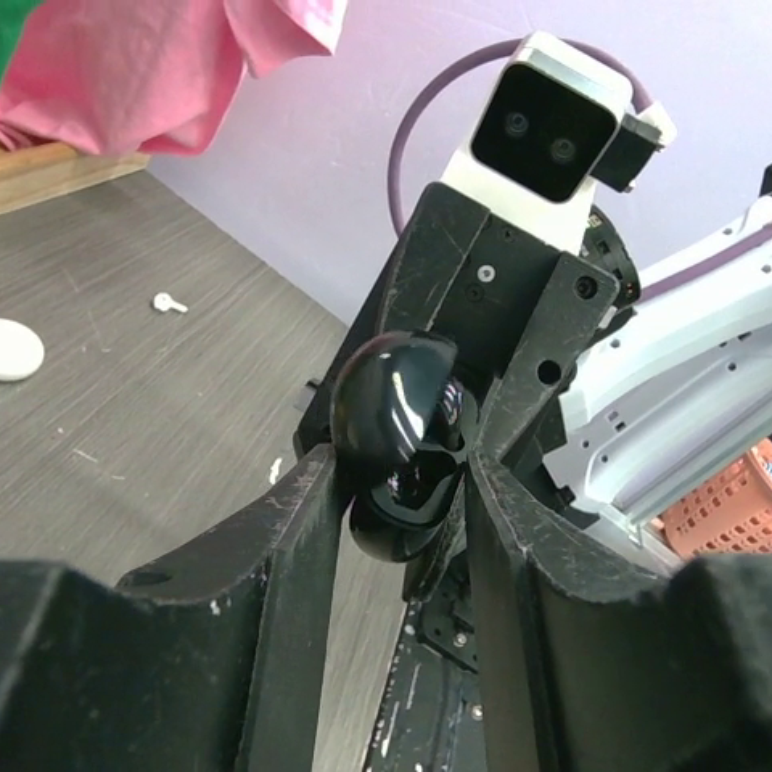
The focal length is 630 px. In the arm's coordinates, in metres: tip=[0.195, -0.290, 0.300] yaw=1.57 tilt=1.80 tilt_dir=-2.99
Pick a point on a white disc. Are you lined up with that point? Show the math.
White disc: at (0, 349)
Spot straight below the gripper: (401, 460)
Gap right in the image ≈ -0.162 m
Gap up in the image ≈ 0.253 m
Image right, in the arm's axes = (cos(yaw), sin(yaw)) = (cos(1.57), sin(1.57)) = (0.001, 1.000)
Image up, in the arm's axes = (-sin(yaw), cos(yaw)) = (-1.000, 0.001)
Move = gap right · image right + gap up · image up = -0.162 · (0.001, 1.000) + 0.253 · (-1.000, 0.001) = (-0.253, -0.162) m
Target = tip + move = (0.195, -0.290) + (-0.253, -0.162) = (-0.058, -0.452) m
Length of the move = √((-0.253)² + (-0.162)²) = 0.300 m
Lined up (within 0.02 m)? 0.300 ≥ 0.02, so no
